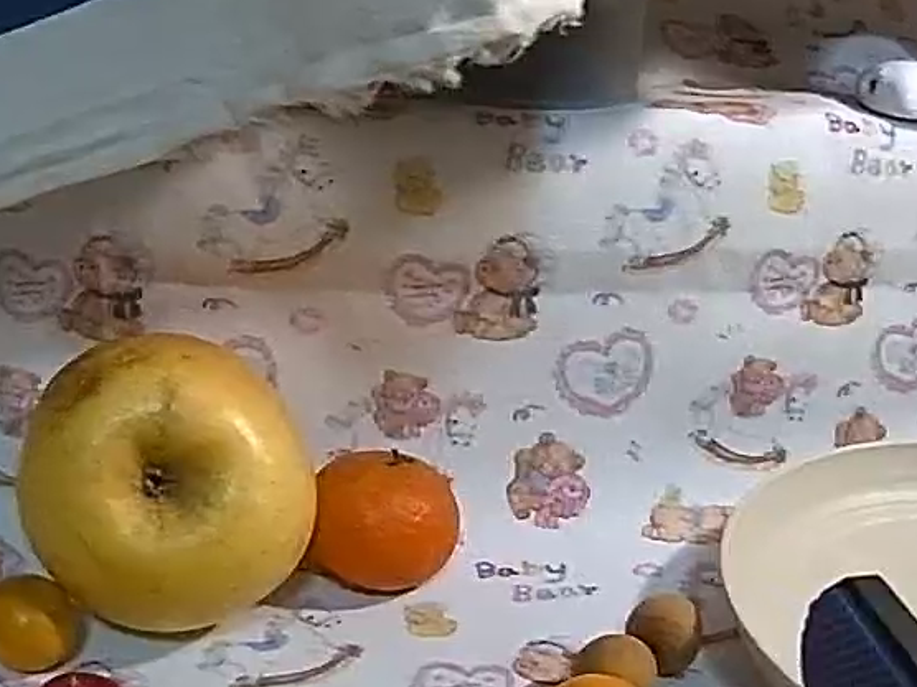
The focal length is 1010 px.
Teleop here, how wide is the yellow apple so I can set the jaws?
3.2 in
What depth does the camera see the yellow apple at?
10.4 in
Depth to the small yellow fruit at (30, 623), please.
10.3 in
